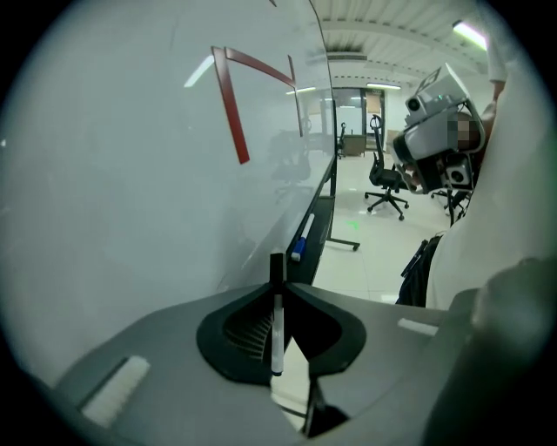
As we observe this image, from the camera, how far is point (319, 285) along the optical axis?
0.956 m

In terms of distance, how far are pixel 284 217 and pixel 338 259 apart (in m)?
1.165

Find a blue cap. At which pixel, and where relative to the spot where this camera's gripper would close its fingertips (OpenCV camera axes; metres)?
(298, 248), offset (0.021, -0.010, 0.083)

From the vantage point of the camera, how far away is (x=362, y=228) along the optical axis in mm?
1394

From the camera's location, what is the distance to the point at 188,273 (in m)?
0.059

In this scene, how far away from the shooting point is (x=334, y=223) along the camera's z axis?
1.517 metres

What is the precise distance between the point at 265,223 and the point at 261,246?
22 mm

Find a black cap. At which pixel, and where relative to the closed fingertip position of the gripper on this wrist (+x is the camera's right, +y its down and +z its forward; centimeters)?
[276, 266], offset (-1.1, -1.1, 0.6)

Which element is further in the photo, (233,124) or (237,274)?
(237,274)

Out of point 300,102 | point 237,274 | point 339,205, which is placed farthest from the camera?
point 339,205

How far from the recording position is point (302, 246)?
19.6 centimetres

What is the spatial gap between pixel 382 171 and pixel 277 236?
2079 mm

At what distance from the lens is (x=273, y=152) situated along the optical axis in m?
0.118

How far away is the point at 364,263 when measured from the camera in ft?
3.434

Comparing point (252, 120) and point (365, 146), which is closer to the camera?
point (252, 120)

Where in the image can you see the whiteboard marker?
(277, 335)

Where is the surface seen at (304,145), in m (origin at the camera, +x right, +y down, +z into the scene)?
(0.041, -0.123, 0.198)

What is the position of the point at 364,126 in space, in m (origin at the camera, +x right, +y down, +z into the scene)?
(2.892, -3.198, 3.453)

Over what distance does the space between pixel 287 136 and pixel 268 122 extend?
4.3 cm

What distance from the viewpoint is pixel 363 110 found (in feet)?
10.260
